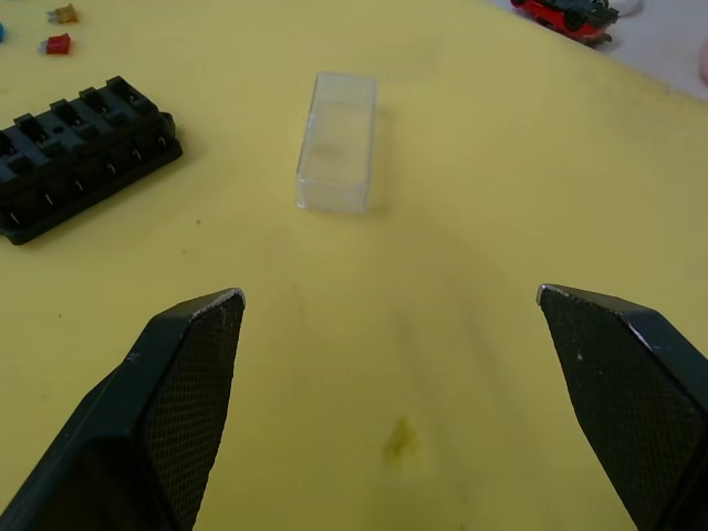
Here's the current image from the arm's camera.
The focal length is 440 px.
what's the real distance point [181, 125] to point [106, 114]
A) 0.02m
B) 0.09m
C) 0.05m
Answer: C
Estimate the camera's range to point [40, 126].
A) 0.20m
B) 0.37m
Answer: A
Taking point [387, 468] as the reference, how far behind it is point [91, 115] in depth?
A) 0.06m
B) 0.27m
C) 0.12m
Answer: A
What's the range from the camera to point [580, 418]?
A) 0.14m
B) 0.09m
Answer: B
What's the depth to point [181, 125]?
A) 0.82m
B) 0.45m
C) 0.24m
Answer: C
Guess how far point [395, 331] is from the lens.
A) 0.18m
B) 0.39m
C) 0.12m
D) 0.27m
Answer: A
